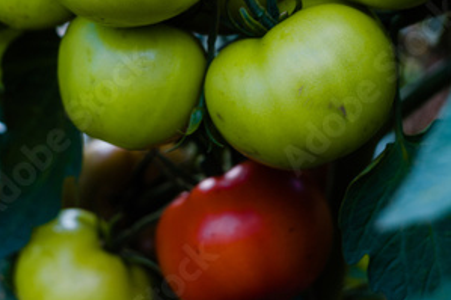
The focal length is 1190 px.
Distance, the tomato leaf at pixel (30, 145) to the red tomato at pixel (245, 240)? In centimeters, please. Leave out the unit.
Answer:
11.6
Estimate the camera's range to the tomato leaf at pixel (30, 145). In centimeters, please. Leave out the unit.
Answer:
56.9
